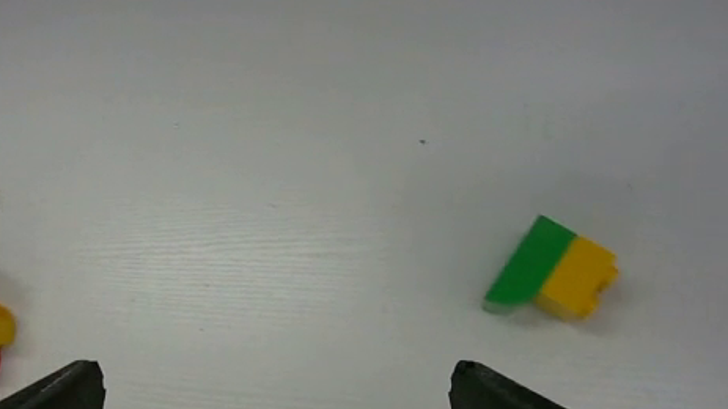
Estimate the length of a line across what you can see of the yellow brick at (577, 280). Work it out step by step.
True size ≈ 2.1 cm
Endpoints: (555, 266), (597, 294)
Apparent size = √((597 − 555)² + (294 − 266)²) = 50 px
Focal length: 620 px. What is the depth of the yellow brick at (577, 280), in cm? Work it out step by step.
Distance = focal length × true size ÷ apparent size = 620 × 2.1 ÷ 50 = 26.0 cm
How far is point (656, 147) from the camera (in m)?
0.304
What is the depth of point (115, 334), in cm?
36.9
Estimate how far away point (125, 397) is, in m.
0.359
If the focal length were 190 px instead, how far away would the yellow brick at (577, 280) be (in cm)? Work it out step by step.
Distance = focal length × true size ÷ apparent size = 190 × 2.1 ÷ 50 = 8.0 cm
